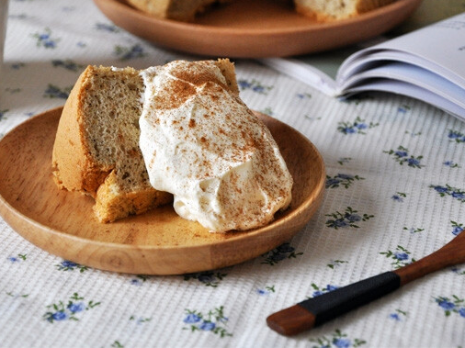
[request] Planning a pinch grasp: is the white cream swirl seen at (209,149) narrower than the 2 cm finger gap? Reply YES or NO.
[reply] NO
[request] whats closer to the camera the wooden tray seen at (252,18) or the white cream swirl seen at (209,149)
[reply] white cream swirl
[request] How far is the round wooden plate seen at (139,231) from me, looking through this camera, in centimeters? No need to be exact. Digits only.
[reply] 56
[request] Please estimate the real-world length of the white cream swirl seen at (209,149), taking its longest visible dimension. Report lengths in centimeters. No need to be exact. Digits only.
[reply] 9
